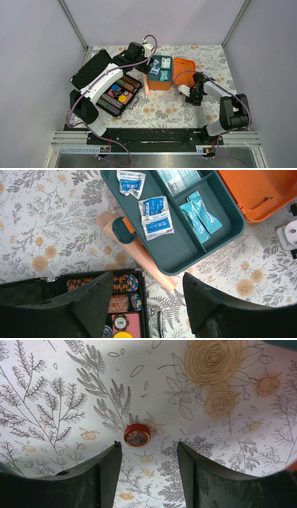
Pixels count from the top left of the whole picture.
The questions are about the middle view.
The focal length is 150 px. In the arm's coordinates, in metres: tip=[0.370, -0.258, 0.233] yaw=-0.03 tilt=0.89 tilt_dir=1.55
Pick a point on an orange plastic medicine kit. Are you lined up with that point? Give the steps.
Orange plastic medicine kit: pixel (182, 250)
Going straight down, the gripper lands at: (148, 265)
Error right in the picture ≈ 0.058 m
Error up in the picture ≈ 0.029 m
Picture right, in the arm's axes = (cos(yaw), sin(yaw)) = (cos(-0.03), sin(-0.03)) = (1.000, -0.030)
Picture up, in the arm's axes = (-sin(yaw), cos(yaw)) = (0.030, 1.000)
Move = error right * picture right + error up * picture up = 0.058 * (1.000, -0.030) + 0.029 * (0.030, 1.000) = (0.059, 0.027) m
Goal = tip + move = (0.370, -0.258) + (0.059, 0.027) = (0.429, -0.231) m
Length of the move = sqrt(0.059^2 + 0.027^2) = 0.065 m
Lined up (within 0.02 m)? 0.065 >= 0.02, so no
